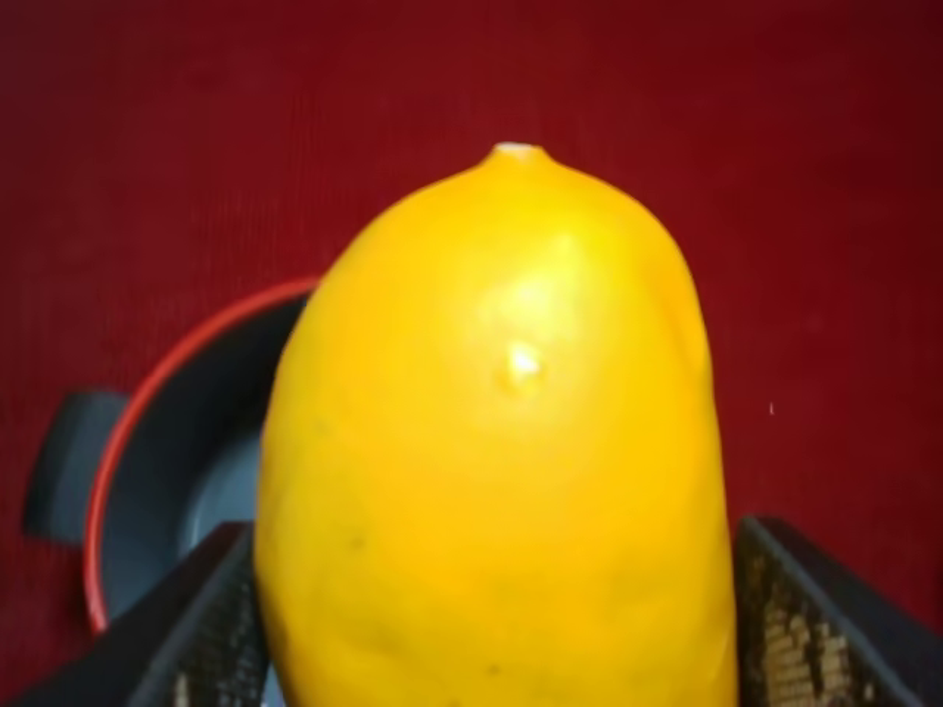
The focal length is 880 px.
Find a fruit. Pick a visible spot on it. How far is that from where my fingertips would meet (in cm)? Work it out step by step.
Where the fingertips would meet: at (502, 587), depth ≈ 12.0 cm
Fruit: at (492, 526), depth ≈ 8.5 cm
Ahead = object depth − fingertip depth = 8.5 − 12.0 = -3.5 cm
Right of the fingertips ≈ -0.2 cm
Down from the fingertips ≈ -1.5 cm
Distance = √(ahead² + right² + down²) = √((-3.5)² + (-0.2)² + (-1.5)²) = 3.8 cm
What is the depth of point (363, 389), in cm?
8.9
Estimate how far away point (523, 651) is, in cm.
8.7
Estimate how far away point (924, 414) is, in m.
0.328
